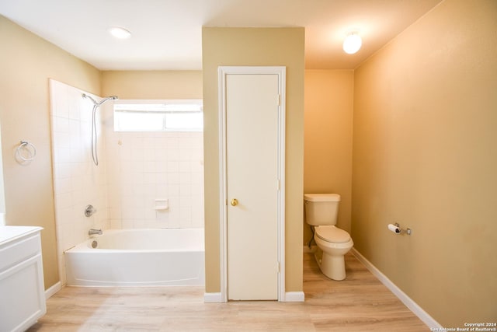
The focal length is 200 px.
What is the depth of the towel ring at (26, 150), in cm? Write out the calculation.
Edges: (25, 140), (25, 163)
True size ≈ 19.9 cm
Size in pixels = 163 - 140 = 23 px
Depth = focal length * true size / size in pixels = 200 * 19.9 / 23 = 173.0 cm
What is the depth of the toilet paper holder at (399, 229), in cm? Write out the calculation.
Edges: (387, 224), (410, 234)
True size ≈ 22.7 cm
Size in pixels = sqrt((410 - 387)^2 + (234 - 224)^2) = 25 px
Depth = focal length * true size / size in pixels = 200 * 22.7 / 25 = 181.6 cm
